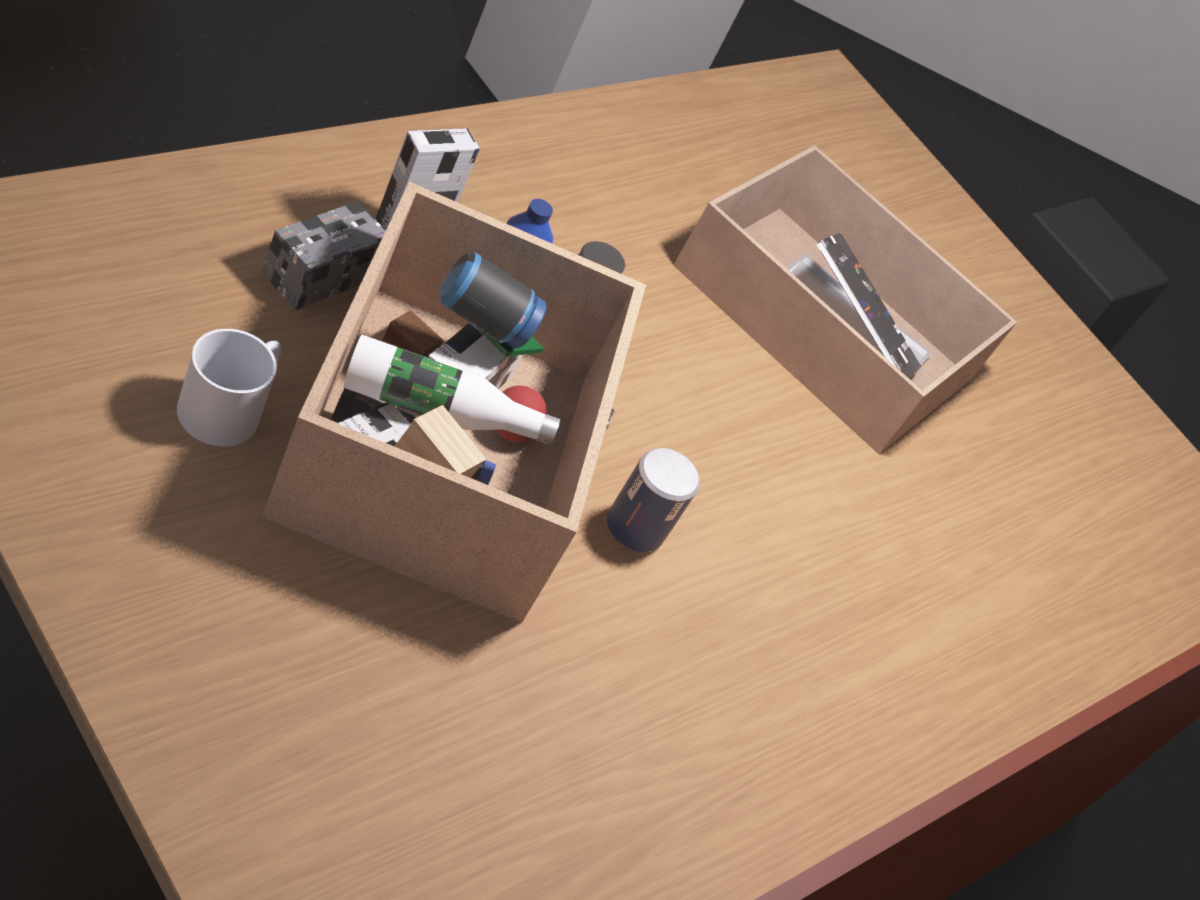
The camera sees the box at (322, 254) at a depth of 1.94 m.
The estimated depth of the can at (653, 500) from the camera is 1.85 m.
From where the picture was taken, the bottle at (439, 389) is about 1.77 m away.
